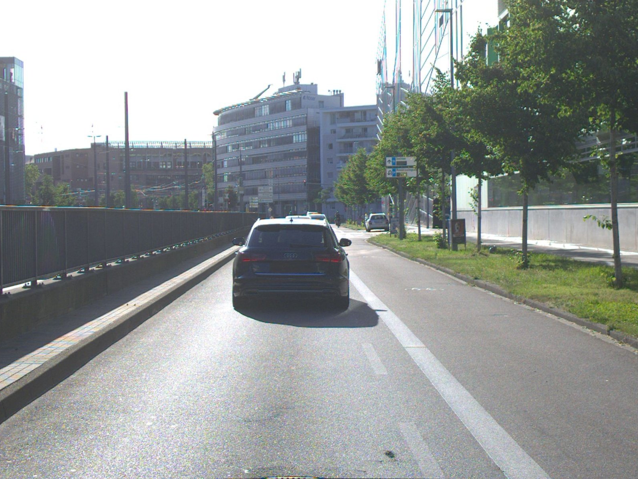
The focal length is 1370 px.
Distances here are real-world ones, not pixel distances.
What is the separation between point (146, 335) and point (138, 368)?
3428 millimetres

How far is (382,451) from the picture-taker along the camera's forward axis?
8.82m

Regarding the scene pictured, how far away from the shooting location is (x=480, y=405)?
10858 millimetres

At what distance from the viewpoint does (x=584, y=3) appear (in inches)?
927

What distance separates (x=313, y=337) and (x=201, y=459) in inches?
319

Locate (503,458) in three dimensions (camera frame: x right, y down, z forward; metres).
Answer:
(1.17, 1.37, 8.66)

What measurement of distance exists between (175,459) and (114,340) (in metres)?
6.88

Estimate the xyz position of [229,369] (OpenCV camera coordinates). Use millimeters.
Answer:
(-873, 1251, 13321)

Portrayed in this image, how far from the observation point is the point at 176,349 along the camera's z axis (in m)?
15.0

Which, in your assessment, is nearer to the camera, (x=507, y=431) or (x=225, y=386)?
(x=507, y=431)

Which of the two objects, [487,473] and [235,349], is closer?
[487,473]

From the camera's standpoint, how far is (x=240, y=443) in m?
9.07

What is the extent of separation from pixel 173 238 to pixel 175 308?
11841mm

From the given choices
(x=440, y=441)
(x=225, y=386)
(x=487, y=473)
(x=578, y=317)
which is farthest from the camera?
(x=578, y=317)

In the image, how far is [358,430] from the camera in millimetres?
9630

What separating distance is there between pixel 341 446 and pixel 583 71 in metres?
15.6

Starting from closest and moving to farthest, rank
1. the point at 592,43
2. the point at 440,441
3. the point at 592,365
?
the point at 440,441
the point at 592,365
the point at 592,43

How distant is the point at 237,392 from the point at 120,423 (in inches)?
70.4

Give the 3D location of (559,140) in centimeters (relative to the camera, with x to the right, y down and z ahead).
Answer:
(571, -233, 3243)

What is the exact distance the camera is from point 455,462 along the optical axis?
8441mm

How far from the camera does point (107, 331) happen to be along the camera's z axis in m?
15.6

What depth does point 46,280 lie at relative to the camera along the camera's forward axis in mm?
17274

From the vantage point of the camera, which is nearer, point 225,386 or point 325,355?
point 225,386
